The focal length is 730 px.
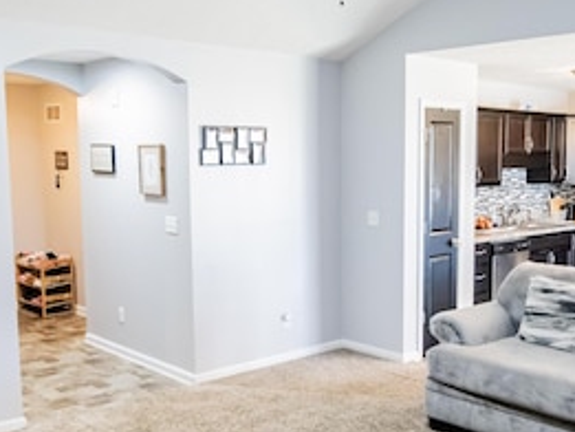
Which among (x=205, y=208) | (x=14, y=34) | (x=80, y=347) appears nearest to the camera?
(x=14, y=34)

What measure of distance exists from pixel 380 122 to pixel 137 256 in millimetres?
2211

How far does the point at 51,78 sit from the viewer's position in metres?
6.12

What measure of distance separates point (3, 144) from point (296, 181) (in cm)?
226

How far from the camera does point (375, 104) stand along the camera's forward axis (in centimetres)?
583

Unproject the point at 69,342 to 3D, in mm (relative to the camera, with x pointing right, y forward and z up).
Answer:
(-1914, 6552, -1130)

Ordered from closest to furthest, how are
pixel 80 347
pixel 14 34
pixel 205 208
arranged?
pixel 14 34, pixel 205 208, pixel 80 347

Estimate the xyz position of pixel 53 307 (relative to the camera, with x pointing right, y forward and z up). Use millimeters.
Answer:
(-2375, 7617, -948)

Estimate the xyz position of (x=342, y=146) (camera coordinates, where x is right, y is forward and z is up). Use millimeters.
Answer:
(477, 6141, 581)

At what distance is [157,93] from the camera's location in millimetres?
5518

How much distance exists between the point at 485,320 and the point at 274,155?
2162 mm

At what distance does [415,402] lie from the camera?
4797 mm

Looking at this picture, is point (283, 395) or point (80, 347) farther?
point (80, 347)

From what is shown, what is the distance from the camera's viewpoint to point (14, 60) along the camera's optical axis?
4.51 meters

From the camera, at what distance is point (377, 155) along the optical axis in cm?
583

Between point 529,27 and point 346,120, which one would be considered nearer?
point 529,27

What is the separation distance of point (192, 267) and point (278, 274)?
80cm

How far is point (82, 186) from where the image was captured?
6.49 m

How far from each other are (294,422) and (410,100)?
2.63 meters

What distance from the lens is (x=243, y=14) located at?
495cm

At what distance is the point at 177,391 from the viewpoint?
5.19 meters

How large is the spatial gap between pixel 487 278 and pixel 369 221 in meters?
1.43
